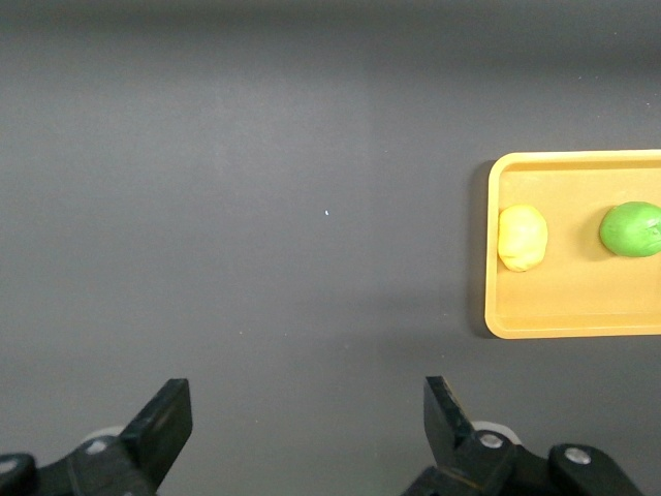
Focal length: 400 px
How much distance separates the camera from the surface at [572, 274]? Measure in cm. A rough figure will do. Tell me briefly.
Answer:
The camera sees the surface at [572, 274] at a depth of 58 centimeters.
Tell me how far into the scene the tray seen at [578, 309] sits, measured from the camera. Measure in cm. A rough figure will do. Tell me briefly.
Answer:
Along the camera's viewing axis, the tray seen at [578, 309] is 59 centimeters out.
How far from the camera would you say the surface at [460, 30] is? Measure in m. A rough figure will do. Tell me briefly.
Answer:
The distance from the camera to the surface at [460, 30] is 0.54 meters.
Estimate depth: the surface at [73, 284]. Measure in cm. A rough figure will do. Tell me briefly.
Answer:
Along the camera's viewing axis, the surface at [73, 284] is 58 centimeters out.
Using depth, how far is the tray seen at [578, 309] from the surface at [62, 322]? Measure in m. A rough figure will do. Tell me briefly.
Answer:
The tray seen at [578, 309] and the surface at [62, 322] are 0.77 meters apart.
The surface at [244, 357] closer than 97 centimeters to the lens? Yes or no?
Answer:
yes
